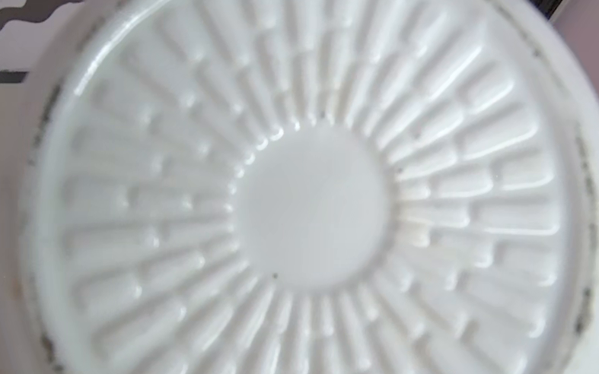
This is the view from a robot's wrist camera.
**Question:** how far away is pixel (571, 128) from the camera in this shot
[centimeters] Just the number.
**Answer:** 7.1

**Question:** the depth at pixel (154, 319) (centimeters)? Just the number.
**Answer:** 6.3

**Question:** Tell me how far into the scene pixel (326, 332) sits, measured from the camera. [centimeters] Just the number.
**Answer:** 6.3

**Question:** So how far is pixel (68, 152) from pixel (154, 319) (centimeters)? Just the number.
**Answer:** 2.4

